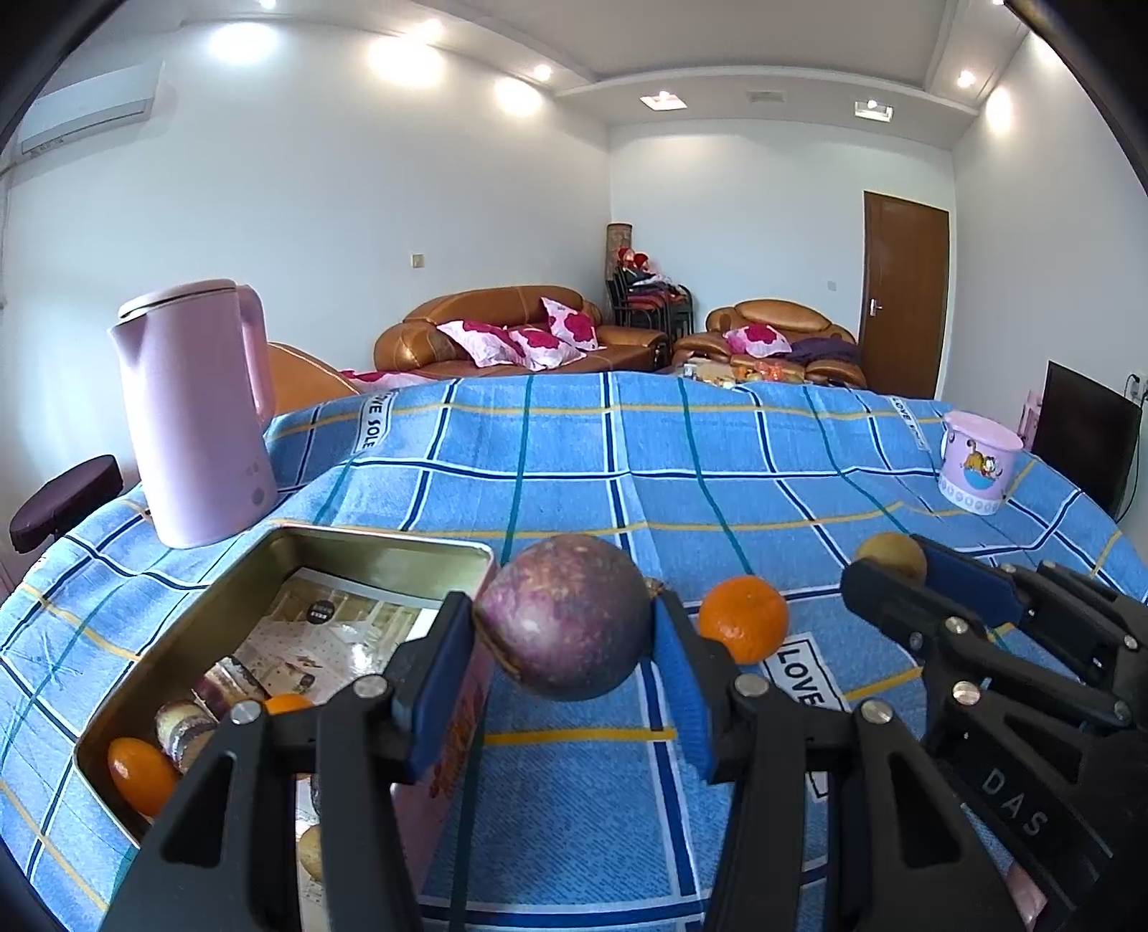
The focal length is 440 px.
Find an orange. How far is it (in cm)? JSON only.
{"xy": [743, 613], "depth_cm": 18.5}
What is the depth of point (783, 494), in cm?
34.1
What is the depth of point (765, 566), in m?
0.259
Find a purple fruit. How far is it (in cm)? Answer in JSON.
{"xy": [564, 616], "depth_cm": 10.1}
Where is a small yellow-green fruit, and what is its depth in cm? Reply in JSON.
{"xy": [890, 548], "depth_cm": 11.3}
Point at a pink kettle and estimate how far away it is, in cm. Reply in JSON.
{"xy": [197, 490], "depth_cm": 26.6}
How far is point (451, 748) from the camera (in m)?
0.139
